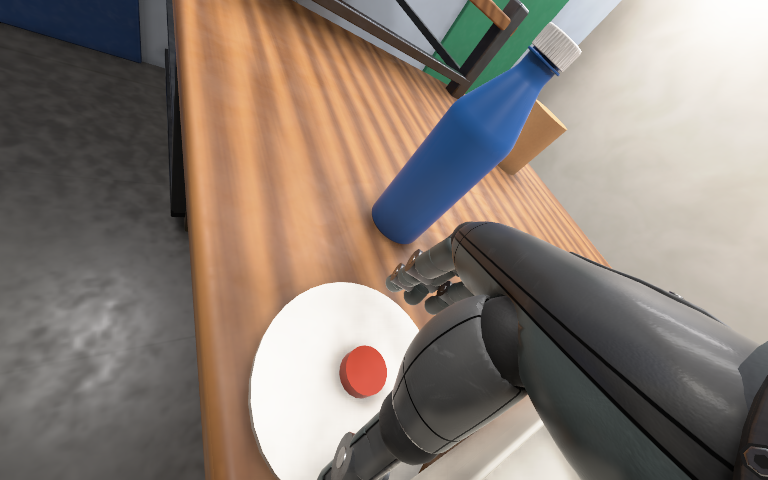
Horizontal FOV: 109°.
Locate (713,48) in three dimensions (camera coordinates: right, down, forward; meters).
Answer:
(2.349, -1.365, 1.971)

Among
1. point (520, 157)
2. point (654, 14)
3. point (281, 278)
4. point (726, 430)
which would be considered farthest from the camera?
point (654, 14)

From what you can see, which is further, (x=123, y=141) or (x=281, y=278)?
(x=123, y=141)

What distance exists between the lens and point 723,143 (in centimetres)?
194.1

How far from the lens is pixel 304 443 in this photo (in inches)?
6.92

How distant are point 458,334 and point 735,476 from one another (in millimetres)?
53

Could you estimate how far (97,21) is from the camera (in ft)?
3.746

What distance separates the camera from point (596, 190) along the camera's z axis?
2.506 meters

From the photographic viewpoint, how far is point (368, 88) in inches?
22.78

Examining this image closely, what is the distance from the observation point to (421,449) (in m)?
0.096

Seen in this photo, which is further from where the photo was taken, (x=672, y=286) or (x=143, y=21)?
(x=672, y=286)

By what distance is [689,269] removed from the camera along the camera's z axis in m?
2.072

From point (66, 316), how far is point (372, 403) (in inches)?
37.55

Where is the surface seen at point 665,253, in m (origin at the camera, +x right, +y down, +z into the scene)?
(2.209, 0.106, 2.169)

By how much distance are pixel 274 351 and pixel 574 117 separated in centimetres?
332.6

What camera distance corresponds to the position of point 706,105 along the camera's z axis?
199.9cm

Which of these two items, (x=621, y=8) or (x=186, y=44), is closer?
(x=186, y=44)

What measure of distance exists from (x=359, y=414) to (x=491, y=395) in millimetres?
157

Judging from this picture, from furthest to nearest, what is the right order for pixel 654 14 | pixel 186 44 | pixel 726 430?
1. pixel 654 14
2. pixel 186 44
3. pixel 726 430

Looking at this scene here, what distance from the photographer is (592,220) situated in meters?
2.532

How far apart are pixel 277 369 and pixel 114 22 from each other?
1.752m

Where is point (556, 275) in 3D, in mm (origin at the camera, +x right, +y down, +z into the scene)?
(47, 10, 76)

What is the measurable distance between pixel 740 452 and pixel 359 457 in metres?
0.116
